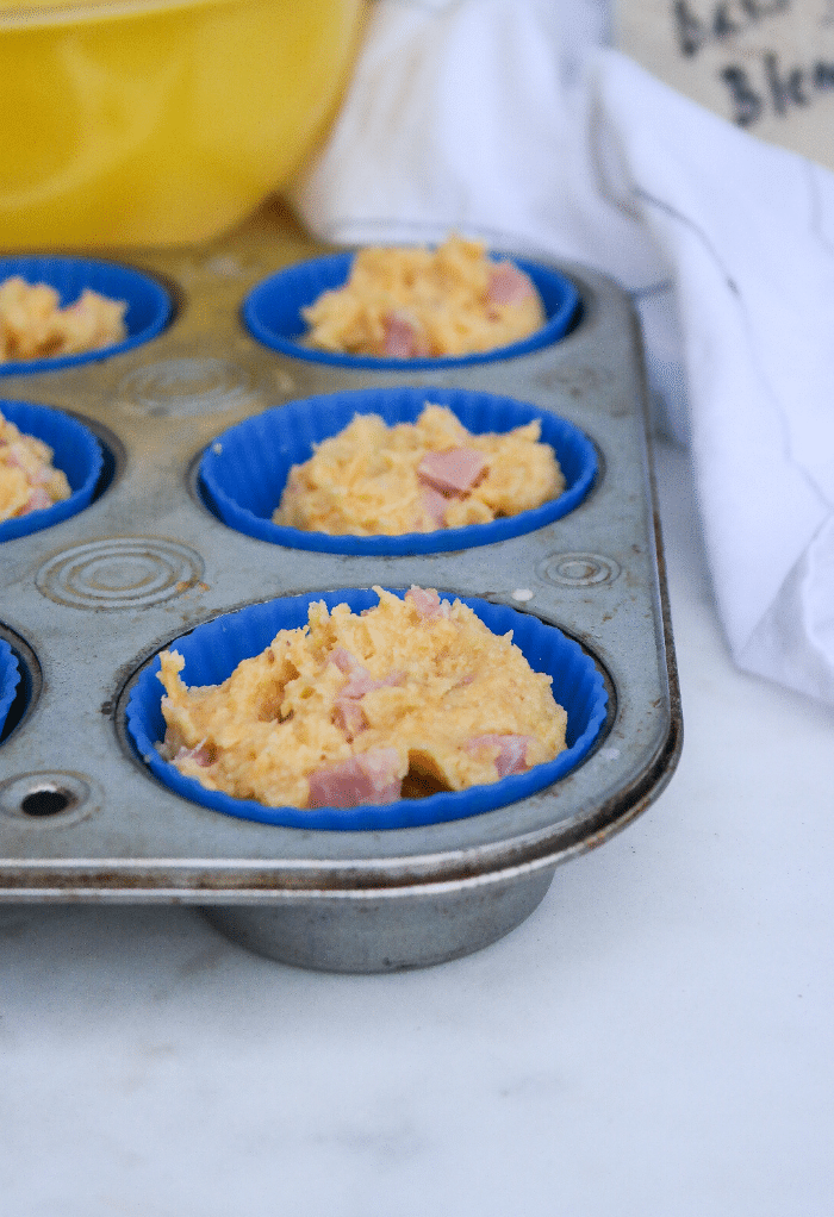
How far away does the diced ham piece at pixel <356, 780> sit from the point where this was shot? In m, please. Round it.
0.29 meters.
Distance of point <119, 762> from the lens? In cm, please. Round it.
29 centimeters.
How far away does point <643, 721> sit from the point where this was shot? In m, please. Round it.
0.29 meters.
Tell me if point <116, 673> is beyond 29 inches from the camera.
Nope.
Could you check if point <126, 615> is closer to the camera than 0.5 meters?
Yep.
